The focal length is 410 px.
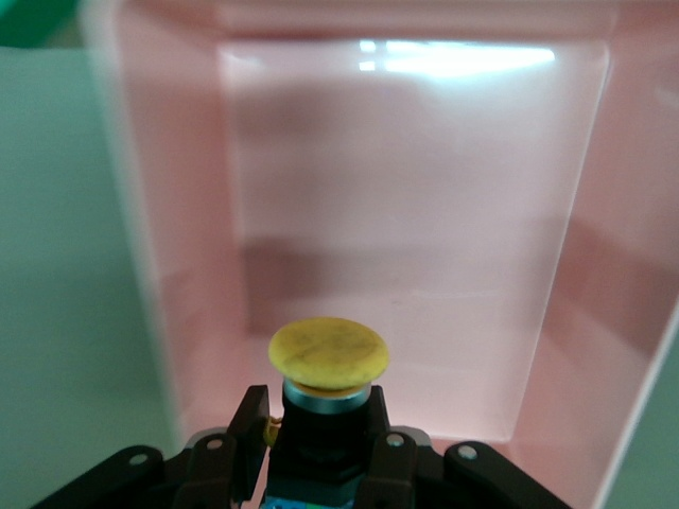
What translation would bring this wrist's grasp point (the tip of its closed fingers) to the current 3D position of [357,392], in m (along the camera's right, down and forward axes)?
(0.016, -0.015, -0.031)

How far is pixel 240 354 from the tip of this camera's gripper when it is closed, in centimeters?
17.4

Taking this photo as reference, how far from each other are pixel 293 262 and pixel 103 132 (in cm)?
15.0

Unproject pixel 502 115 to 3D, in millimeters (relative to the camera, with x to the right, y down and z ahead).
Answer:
(91, -80, 232)

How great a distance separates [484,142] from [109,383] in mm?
359

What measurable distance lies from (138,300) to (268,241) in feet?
0.400

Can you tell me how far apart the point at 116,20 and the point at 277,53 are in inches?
3.56

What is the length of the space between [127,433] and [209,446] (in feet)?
1.101

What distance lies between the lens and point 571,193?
24.5 cm

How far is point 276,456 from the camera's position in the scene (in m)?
0.136

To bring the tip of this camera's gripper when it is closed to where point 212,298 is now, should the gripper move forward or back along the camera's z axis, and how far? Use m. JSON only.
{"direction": "forward", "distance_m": 0.103}

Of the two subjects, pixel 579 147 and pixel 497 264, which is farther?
pixel 497 264

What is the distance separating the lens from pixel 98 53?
245 mm

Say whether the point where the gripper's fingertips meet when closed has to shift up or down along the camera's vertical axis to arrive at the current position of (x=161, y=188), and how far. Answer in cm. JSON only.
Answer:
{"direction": "up", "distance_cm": 9.4}

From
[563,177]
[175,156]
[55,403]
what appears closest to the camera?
[175,156]

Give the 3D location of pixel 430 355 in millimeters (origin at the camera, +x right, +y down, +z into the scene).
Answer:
(66, 75, 307)

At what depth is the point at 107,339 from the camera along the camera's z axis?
0.338 metres

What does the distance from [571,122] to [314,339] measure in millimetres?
192

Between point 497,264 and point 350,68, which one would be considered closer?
point 350,68

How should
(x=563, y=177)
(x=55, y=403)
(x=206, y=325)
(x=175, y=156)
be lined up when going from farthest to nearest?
(x=55, y=403)
(x=206, y=325)
(x=563, y=177)
(x=175, y=156)

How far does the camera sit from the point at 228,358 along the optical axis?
0.987 ft

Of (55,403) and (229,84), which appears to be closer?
(229,84)

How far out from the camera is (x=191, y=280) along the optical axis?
0.241 metres

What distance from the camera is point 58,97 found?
25.8 cm

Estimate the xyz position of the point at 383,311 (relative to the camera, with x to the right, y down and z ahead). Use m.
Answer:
(0.030, 0.040, 0.295)

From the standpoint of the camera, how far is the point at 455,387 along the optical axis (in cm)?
31.7

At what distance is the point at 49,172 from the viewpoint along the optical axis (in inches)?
11.04
